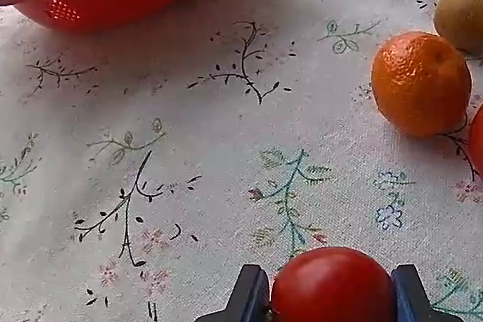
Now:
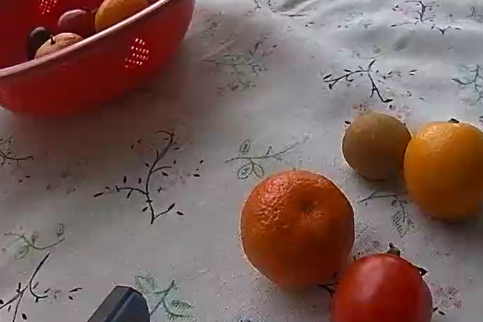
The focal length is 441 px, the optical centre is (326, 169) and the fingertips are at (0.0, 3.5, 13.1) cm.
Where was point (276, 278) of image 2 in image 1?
[415, 128]
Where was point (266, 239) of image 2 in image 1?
[413, 89]
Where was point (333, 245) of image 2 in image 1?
[463, 92]
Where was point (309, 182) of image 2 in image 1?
[433, 39]
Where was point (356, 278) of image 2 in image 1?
out of view
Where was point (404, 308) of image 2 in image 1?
out of view
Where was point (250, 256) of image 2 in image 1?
[386, 111]
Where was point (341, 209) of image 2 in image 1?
[462, 62]
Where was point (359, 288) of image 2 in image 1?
out of view
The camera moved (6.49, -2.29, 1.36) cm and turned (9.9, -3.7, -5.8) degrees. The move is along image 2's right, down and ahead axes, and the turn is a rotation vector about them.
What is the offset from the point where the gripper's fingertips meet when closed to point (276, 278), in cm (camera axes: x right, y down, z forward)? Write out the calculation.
Same point in image 1: (415, 128)
Lens distortion: small
With the camera's turn undone = (415, 128) rotated by (-9.9, 3.7, 5.8) degrees = (445, 215)
Shift in x = 445 − 276 = 169 px
Pixels from centre = 445 − 326 = 119 px
Depth = (focal length × move right − pixels from centre × move ahead) / shift = (441 × 6.49 − 119 × 1.36) / 169 = (2862.09 − 161.84) / 169 = 2700.25 / 169 = 16.0 cm
Right of the camera ≈ -1.9 cm
Down from the camera ≈ 4.1 cm
From the fingertips = (right, down, depth) − fingertips = (-1.9, 4.1, 16.0) − (0.0, 3.5, 13.1) = (-1.9, 0.6, 2.9) cm
Between the fingers? no
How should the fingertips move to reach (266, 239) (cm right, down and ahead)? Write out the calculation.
Same point in image 1: (413, 89)
Lens distortion: small
With the camera's turn undone = (413, 89) rotated by (-9.9, 3.7, 5.8) degrees = (445, 176)
Shift in x = 445 − 266 = 179 px
Pixels from centre = 445 − 326 = 119 px
Depth = (focal length × move right − pixels from centre × move ahead) / shift = (441 × 6.49 − 119 × 1.36) / 179 = (2862.09 − 161.84) / 179 = 2700.25 / 179 = 15.1 cm
Right of the camera = (x − centre x) × depth / focal length = (266 − 326) × 15.1 / 441 = -2.1 cm
Down from the camera = (y − centre y) × depth / focal length = (239 − 169) × 15.1 / 441 = 2.4 cm
From the fingertips = (right, down, depth) − fingertips = (-2.1, 2.4, 15.1) − (0.0, 3.5, 13.1) = (-2.1, -1.1, 2.0) cm
Between the fingers? no
